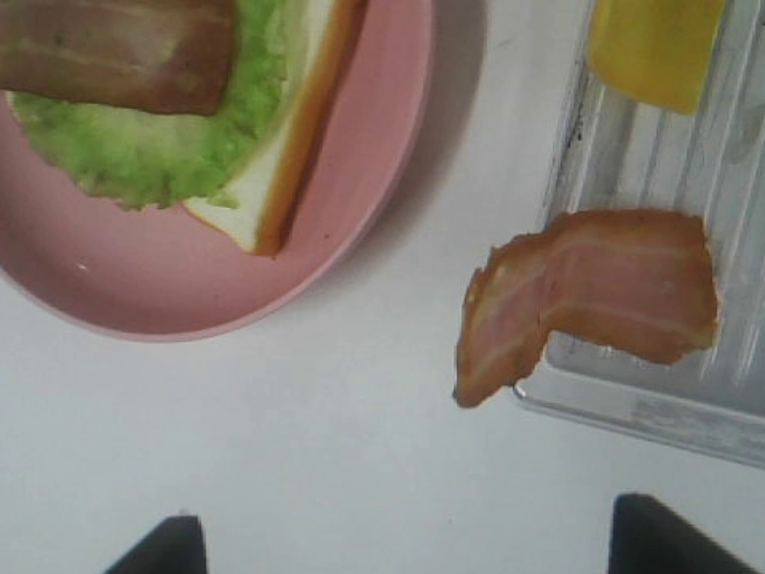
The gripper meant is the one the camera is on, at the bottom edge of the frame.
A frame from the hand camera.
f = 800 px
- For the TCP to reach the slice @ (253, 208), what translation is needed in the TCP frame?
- left 4.6 cm, then up 2.0 cm, then forward 17.9 cm
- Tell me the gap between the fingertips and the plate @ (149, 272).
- 22.2 cm
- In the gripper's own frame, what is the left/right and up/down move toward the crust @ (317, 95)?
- left 2.3 cm, then up 5.7 cm
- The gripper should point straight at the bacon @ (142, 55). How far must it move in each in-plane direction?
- left 8.3 cm, then up 7.0 cm
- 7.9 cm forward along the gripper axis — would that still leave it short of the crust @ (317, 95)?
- yes
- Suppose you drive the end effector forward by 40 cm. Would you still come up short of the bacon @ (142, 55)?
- no
